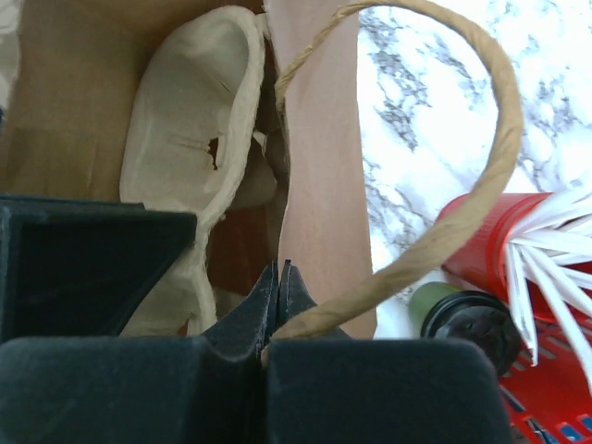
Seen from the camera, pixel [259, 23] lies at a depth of 15.1 cm.
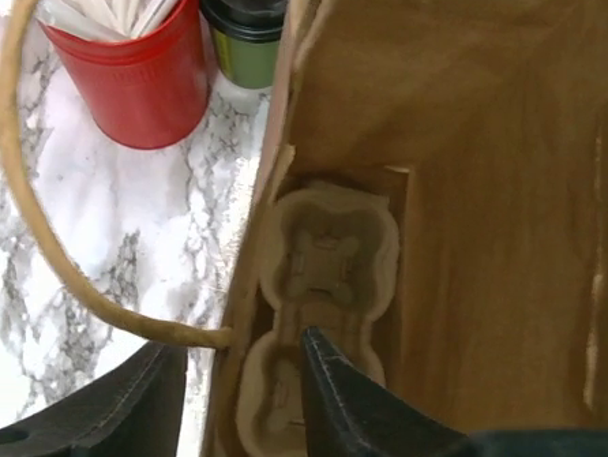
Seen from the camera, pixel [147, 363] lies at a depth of 10.9 cm.
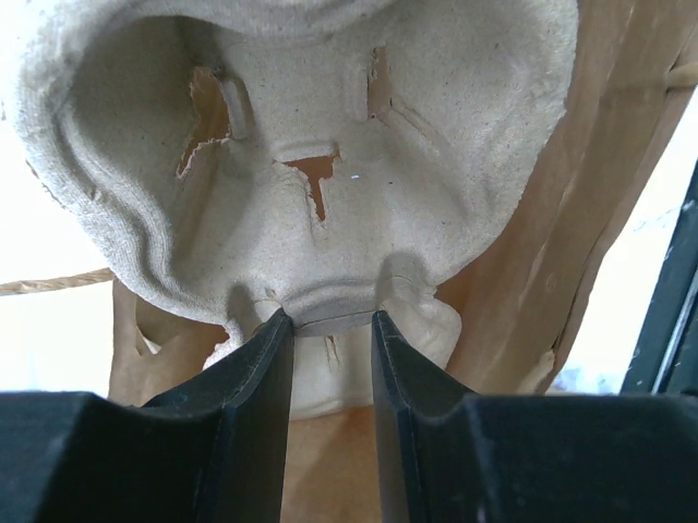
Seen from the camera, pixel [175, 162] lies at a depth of 10.3 cm.
